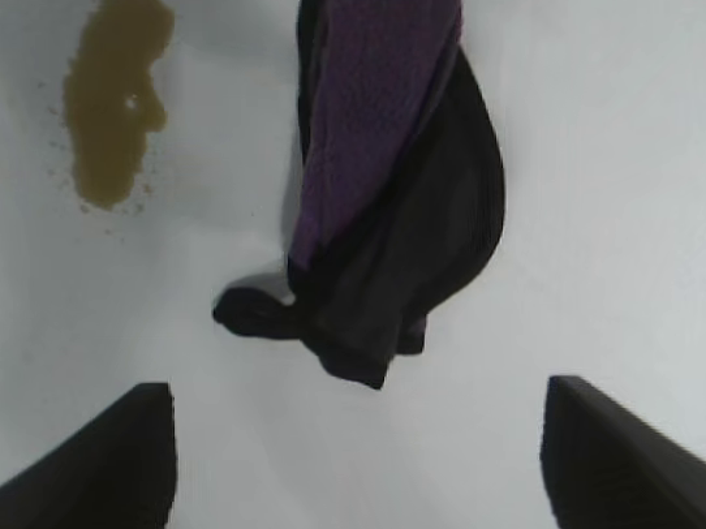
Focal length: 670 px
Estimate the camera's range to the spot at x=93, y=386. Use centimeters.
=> 27.7 cm
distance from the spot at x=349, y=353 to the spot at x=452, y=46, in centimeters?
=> 9.9 cm
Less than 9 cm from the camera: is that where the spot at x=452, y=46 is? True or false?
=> False
